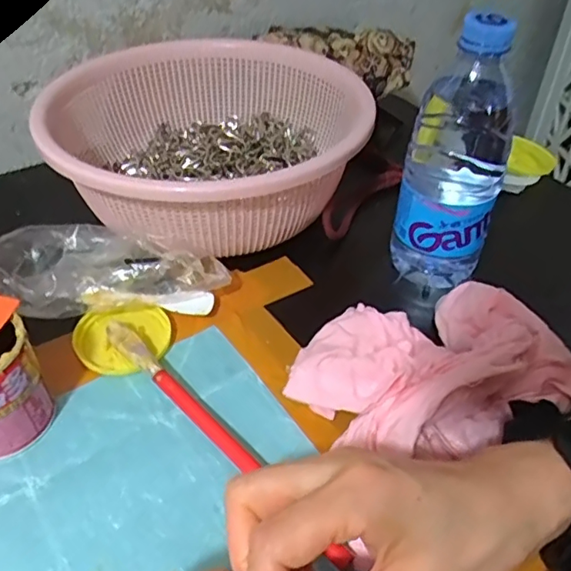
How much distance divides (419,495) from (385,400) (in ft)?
0.314

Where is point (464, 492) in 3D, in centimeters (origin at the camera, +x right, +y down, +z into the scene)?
(7.4, 8.5, 23.0)

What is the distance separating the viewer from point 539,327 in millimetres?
345

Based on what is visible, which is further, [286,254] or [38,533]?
[286,254]

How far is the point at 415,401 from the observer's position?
301 millimetres

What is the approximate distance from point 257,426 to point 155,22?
0.451 metres

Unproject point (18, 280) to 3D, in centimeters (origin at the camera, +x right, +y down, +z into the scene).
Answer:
(-19.9, -0.4, 41.7)

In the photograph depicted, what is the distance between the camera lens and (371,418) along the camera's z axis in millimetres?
315

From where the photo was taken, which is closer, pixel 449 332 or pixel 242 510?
pixel 242 510

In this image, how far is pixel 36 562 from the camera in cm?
29.0

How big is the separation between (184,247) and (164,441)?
15.6 cm

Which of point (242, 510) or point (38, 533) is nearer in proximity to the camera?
point (242, 510)

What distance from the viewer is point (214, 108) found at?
61.2 centimetres

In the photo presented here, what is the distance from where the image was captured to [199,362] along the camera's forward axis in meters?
0.388

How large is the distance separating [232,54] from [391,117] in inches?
7.95

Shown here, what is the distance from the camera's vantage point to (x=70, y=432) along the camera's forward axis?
1.151 ft

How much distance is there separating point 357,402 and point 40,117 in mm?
333

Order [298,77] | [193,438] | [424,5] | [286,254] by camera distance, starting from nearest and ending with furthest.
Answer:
[193,438] → [286,254] → [298,77] → [424,5]

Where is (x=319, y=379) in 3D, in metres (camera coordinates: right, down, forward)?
(0.020, 0.056, 0.333)

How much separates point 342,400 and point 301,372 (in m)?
0.029

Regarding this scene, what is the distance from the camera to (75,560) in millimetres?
291

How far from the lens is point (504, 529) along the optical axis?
226mm

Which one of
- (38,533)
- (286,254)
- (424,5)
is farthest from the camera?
(424,5)
